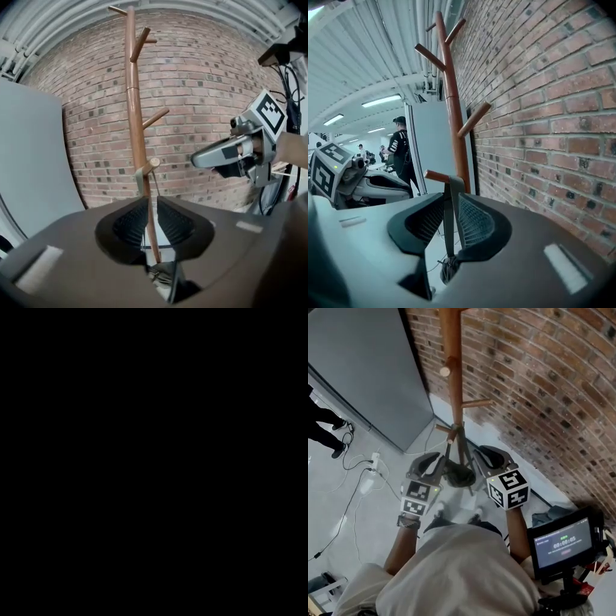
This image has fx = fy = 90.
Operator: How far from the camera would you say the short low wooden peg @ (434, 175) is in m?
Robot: 0.158
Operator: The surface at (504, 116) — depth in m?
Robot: 0.465
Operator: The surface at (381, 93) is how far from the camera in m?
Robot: 1.789
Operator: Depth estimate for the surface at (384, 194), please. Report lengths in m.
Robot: 0.114
